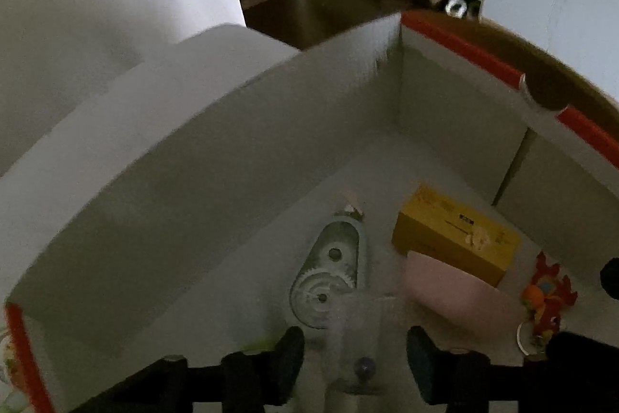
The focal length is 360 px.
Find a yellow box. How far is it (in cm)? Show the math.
Position in the image: (455, 238)
Endpoints: (399, 212), (509, 266)
Size in the image = √((509 − 399)² + (266 − 212)²) = 123 px
Actual size ≈ 6.8 cm
Distance from the camera = focal length × actual size ÷ size in the image = 360 × 6.8 ÷ 123 = 19.9 cm
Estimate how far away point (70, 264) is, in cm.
13.5
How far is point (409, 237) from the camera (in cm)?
20.7
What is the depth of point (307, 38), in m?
1.585
